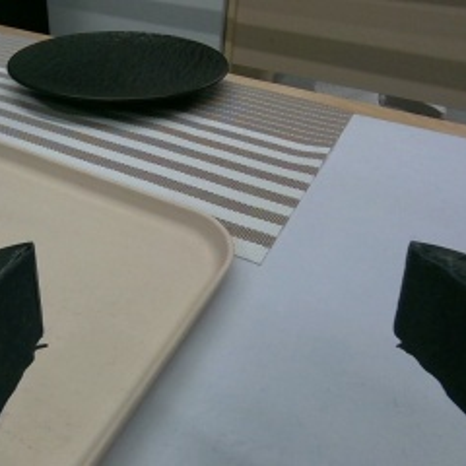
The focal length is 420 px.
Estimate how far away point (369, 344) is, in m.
0.180
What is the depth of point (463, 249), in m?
0.235
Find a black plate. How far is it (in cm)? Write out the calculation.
Pixel: (92, 66)
Endpoints: (8, 66), (228, 66)
Span in pixels = 228 − 8 = 220 px
Real span ≈ 20.2 cm
Distance from the camera = focal length × real span / span in pixels = 420 × 20.2 / 220 = 38.6 cm
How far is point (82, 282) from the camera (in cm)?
19.8
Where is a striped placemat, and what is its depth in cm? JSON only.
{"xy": [226, 152], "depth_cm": 31.3}
